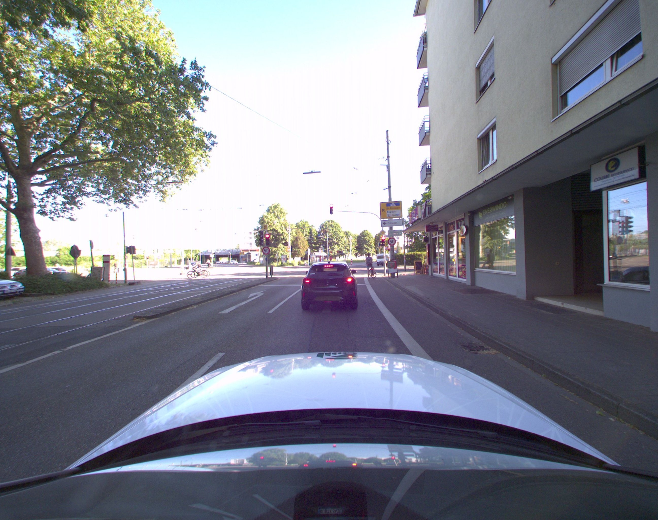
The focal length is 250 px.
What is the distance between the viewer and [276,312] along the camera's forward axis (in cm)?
705

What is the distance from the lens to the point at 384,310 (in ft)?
23.3

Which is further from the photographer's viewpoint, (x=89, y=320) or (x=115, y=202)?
(x=115, y=202)

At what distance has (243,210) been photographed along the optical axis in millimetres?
19131

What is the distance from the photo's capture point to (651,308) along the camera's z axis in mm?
4013

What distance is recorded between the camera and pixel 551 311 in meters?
5.62

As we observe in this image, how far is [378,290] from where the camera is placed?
1132 centimetres

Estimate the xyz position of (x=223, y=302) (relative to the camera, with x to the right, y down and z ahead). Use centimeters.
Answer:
(-395, 155, 884)

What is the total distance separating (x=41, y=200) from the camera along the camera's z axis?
16.9 m

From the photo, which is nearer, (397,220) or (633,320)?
(633,320)

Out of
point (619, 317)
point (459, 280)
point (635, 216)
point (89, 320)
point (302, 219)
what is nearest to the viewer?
point (635, 216)

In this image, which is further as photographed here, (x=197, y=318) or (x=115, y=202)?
(x=115, y=202)

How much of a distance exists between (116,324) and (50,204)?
19751 millimetres

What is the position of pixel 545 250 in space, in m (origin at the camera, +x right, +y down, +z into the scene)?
(6.04, -0.23, 7.00)

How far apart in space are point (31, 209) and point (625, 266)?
83.8 feet

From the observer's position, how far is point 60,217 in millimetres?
17925

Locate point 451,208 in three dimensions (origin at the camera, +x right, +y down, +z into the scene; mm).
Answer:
(4726, -1981, 9850)

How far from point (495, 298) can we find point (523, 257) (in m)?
1.40

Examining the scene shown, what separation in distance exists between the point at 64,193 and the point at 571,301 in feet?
87.6

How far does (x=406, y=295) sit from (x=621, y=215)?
20.3 feet

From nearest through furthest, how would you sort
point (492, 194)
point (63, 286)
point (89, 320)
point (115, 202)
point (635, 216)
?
point (635, 216) < point (89, 320) < point (492, 194) < point (63, 286) < point (115, 202)

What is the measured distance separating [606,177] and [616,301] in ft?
7.67

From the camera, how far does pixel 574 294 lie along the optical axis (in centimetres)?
694
